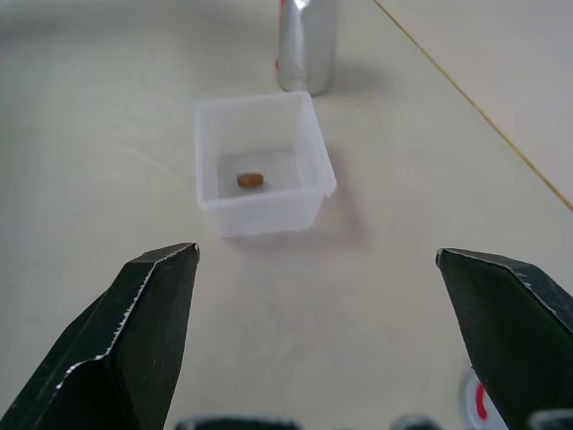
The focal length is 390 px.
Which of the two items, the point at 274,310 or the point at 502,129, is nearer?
the point at 274,310

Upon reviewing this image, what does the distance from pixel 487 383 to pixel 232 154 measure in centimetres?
24.0

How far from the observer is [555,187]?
276 millimetres

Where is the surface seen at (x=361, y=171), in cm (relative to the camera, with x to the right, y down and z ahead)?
(5.3, -3.1, 27.8)

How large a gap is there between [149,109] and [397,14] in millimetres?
277

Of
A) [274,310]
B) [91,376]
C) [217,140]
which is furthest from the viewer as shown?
[217,140]

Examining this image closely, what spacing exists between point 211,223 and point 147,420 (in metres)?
0.190

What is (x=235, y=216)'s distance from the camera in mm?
238

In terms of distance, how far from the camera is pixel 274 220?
244 millimetres

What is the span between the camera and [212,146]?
0.945 ft

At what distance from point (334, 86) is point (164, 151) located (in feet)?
0.507

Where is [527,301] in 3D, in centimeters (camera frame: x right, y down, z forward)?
(4.3, 1.5, 6.8)

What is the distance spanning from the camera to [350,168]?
0.280 metres

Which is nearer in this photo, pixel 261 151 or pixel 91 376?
pixel 91 376

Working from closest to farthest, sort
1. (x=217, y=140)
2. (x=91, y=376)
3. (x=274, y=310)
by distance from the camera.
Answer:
(x=91, y=376)
(x=274, y=310)
(x=217, y=140)

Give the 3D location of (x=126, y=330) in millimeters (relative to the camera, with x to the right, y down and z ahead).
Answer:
(-25, 18, 61)

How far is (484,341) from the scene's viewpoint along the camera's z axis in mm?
82

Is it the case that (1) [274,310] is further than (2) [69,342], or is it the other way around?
(1) [274,310]

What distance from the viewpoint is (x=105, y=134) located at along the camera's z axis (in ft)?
0.984

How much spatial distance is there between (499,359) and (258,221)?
17.8 cm

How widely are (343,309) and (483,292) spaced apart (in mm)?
141

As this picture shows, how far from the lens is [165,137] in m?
0.299

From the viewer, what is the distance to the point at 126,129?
0.303m
